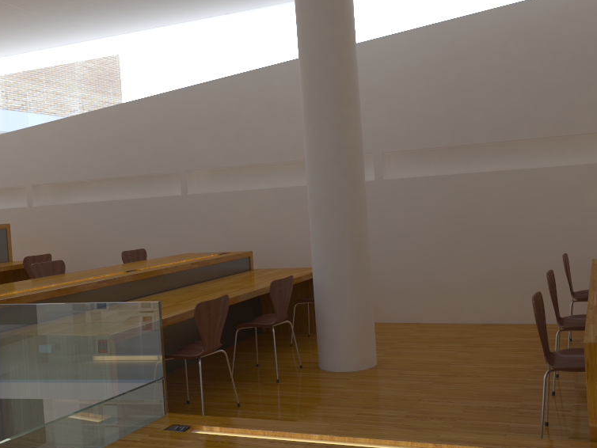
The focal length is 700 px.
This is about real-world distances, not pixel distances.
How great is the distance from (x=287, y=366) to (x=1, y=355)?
2.16 metres

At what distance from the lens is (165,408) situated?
344 cm

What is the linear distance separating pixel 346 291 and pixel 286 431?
1998mm

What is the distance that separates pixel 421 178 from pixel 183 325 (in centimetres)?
263

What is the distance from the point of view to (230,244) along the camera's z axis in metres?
7.44

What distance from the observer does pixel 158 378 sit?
3.45 metres

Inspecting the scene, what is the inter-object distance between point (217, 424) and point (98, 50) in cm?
606

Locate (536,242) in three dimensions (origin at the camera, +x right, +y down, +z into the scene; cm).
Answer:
(210, 16, 622)

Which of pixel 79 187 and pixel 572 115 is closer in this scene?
pixel 572 115

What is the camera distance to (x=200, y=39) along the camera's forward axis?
299 inches

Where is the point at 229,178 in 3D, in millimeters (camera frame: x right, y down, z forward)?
(-756, -497, 7654)

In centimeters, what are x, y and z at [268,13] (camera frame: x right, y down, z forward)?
(-32, -218, 726)

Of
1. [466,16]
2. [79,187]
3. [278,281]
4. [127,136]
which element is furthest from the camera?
[79,187]

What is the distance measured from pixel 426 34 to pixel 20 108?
509 centimetres

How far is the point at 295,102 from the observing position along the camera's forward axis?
23.2ft

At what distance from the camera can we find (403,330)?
6362 millimetres

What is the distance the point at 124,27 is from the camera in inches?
300

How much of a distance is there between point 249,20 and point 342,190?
3181 mm

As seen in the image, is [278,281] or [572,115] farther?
[572,115]

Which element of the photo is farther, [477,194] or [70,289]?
[477,194]

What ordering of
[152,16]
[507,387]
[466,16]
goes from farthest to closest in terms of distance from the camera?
[152,16] → [466,16] → [507,387]

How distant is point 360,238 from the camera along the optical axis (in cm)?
499

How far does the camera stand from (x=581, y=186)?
19.9ft
